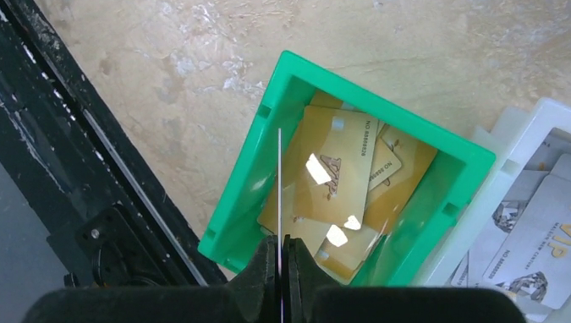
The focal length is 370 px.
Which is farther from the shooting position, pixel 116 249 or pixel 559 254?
pixel 116 249

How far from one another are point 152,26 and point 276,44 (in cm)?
10.8

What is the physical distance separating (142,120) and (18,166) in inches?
6.38

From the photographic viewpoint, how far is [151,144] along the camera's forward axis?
13.02 inches

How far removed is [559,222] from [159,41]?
0.321m

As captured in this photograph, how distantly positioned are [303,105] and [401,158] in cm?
7.9

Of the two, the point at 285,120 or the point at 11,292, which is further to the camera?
the point at 11,292

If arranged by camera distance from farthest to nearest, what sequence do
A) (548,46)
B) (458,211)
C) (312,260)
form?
(548,46) > (458,211) > (312,260)

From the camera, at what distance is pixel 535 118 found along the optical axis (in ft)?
0.546

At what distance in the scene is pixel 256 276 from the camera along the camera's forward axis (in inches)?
3.60

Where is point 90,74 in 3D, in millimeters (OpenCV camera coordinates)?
(-177, -79, 331)

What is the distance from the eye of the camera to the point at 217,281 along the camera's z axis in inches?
13.76

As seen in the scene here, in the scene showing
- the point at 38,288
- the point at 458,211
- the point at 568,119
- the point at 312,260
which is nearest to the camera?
the point at 312,260

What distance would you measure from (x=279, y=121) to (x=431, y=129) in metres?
0.087

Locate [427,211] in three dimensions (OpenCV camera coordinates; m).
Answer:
(0.080, 0.028, 0.206)

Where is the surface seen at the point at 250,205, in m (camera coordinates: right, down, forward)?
(-0.025, 0.032, 0.265)

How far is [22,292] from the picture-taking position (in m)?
0.426

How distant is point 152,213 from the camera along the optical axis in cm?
35.1

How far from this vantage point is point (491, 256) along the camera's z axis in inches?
9.87

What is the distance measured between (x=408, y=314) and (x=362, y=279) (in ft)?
0.881

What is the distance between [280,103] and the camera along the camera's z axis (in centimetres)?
20.4

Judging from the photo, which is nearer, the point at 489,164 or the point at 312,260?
the point at 312,260

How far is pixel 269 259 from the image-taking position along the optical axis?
0.345 ft
